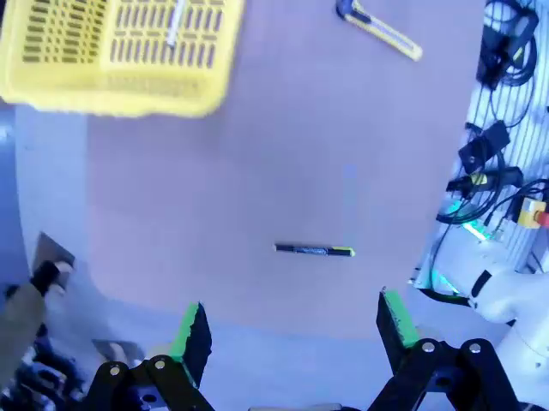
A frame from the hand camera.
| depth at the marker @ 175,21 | 14 inches |
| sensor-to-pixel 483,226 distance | 24 inches |
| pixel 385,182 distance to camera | 18 inches |
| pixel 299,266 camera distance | 20 inches |
